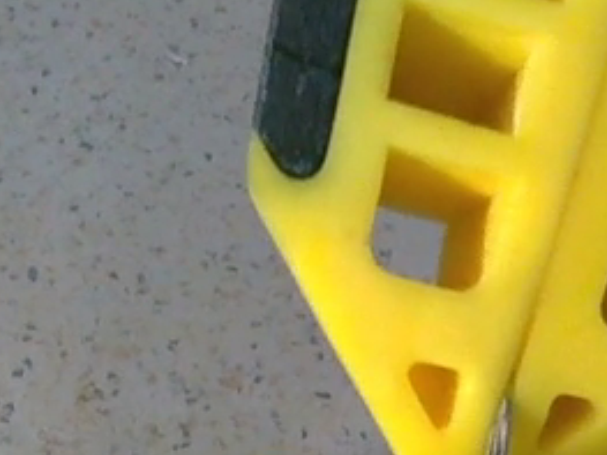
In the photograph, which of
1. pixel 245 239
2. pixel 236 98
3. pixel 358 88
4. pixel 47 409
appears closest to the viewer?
pixel 358 88

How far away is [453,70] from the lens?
74 millimetres

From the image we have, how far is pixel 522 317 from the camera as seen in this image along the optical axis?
0.242 feet

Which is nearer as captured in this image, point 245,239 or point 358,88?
point 358,88

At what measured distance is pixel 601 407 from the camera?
0.250 feet

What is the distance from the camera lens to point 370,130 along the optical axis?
0.07 meters

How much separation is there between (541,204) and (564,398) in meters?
0.02

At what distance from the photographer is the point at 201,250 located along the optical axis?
0.870 ft

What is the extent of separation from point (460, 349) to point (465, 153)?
17mm

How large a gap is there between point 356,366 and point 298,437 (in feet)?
0.54

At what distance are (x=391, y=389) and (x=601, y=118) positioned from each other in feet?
0.09

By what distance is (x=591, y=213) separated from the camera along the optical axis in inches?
2.82

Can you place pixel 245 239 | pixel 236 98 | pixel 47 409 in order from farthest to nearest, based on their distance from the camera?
pixel 236 98, pixel 245 239, pixel 47 409

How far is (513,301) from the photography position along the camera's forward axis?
0.240 feet

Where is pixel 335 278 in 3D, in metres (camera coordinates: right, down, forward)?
(0.003, 0.004, 0.074)

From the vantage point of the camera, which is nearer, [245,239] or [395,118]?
[395,118]

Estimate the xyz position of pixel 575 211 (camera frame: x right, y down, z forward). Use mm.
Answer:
(22, -1, 72)

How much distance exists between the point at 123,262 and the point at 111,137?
0.05 meters

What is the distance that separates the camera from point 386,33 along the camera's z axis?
6.9 centimetres

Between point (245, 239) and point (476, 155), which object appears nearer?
point (476, 155)

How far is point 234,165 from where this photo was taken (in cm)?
28.7

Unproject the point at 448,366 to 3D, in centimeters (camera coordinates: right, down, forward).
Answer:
(1.2, 1.2, 7.5)
